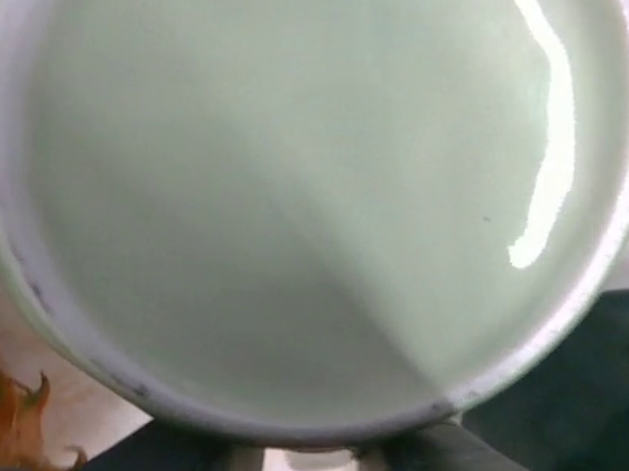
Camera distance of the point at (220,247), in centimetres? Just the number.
8.2
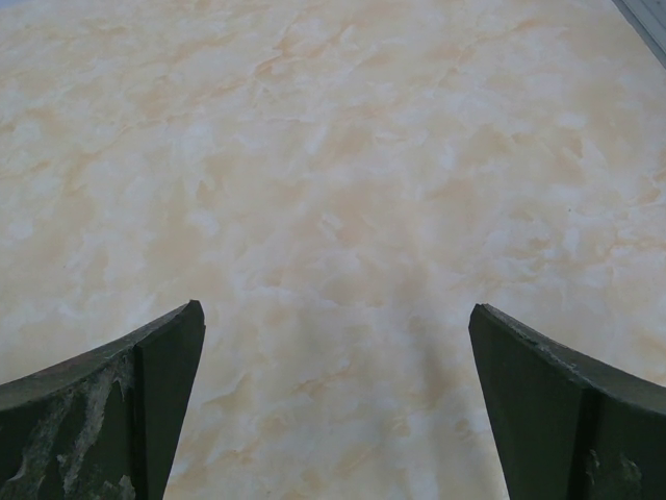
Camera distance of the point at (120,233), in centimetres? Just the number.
28.6
